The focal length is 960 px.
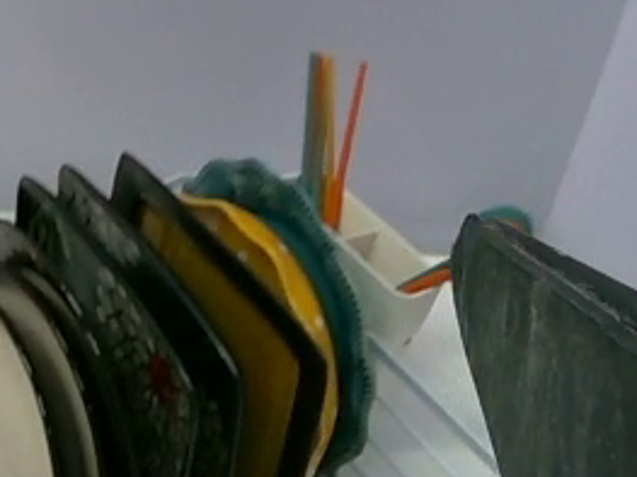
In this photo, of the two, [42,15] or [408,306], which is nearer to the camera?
[408,306]

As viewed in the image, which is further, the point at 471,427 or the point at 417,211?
the point at 417,211

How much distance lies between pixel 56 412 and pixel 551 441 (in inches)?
14.83

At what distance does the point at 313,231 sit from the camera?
555 mm

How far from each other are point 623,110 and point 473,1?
13.4 cm

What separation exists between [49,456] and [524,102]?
0.482m

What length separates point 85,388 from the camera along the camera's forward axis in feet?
1.516

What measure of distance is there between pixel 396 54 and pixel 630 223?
204mm

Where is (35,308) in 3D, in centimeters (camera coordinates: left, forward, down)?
(14.5, 48.2, 3.6)

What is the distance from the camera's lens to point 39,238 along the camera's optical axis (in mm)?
550

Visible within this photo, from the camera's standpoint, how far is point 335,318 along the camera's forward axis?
55.1cm

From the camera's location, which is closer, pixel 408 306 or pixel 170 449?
pixel 170 449

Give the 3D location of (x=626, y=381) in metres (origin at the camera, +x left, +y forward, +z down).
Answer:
(-0.029, 0.099, 0.013)

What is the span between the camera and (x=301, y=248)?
0.568 meters

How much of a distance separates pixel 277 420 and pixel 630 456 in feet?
1.343

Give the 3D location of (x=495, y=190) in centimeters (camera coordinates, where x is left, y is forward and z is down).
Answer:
(-14.5, 83.8, -4.3)

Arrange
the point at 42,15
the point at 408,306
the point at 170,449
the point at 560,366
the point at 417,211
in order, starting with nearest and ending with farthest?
the point at 560,366 < the point at 170,449 < the point at 408,306 < the point at 42,15 < the point at 417,211

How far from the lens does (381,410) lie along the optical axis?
71.3 cm

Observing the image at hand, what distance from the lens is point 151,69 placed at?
0.716 m

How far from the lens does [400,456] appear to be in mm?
690

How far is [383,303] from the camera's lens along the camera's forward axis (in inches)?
23.80

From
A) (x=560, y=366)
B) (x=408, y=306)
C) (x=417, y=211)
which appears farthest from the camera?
(x=417, y=211)

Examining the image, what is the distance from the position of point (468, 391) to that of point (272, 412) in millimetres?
275
